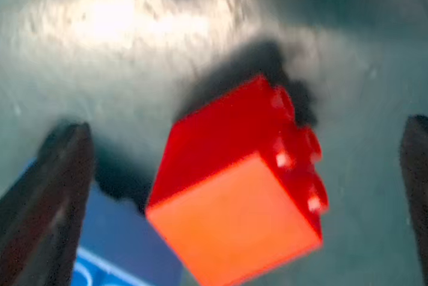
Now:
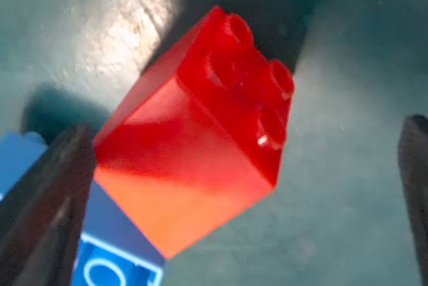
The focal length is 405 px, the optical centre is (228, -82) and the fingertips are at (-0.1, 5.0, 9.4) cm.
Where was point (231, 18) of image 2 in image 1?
[275, 96]
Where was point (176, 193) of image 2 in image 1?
[227, 239]
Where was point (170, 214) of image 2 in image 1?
[219, 256]
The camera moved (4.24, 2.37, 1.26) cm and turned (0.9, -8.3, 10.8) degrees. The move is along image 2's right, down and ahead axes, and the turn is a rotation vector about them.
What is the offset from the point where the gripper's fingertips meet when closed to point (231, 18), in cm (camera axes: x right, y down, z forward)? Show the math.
In image 1: (275, 96)
Lens distortion: small
Without the rotation = (275, 96) rotated by (-0.9, 8.3, -10.8) degrees = (371, 92)
Parallax in x = 371 - 231 = 140 px
Pixels from centre = 371 - 228 = 143 px
Depth = (focal length × move right - pixels from centre × move ahead) / parallax = (405 × 4.24 - 143 × 1.26) / 140 = (1717.2 - 180.18) / 140 = 1537.02 / 140 = 11.0 cm
Right of the camera = (x - centre x) × depth / focal length = (231 - 228) × 11.0 / 405 = 0.1 cm
Down from the camera = (y - centre y) × depth / focal length = (18 - (-82)) × 11.0 / 405 = 2.7 cm
Offset = (right, down, depth) - fingertips = (0.1, 2.7, 11.0) - (-0.1, 5.0, 9.4) = (0.2, -2.3, 1.6) cm
If I closed now, would that point be between the fingertips? no
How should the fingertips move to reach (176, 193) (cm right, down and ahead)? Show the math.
In image 1: (227, 239)
Lens distortion: small
Without the rotation = (227, 239) rotated by (-0.9, 8.3, -10.8) degrees = (349, 245)
Parallax in x = 349 - 176 = 173 px
Pixels from centre = 349 - 228 = 121 px
Depth = (focal length × move right - pixels from centre × move ahead) / parallax = (405 × 4.24 - 121 × 1.26) / 173 = (1717.2 - 152.46) / 173 = 1564.74 / 173 = 9.0 cm
Right of the camera ≈ -1.2 cm
Down from the camera ≈ 5.7 cm
Offset = (right, down, depth) - fingertips = (-1.2, 5.7, 9.0) - (-0.1, 5.0, 9.4) = (-1.1, 0.7, -0.4) cm
If I closed now, would that point be between the fingertips? yes
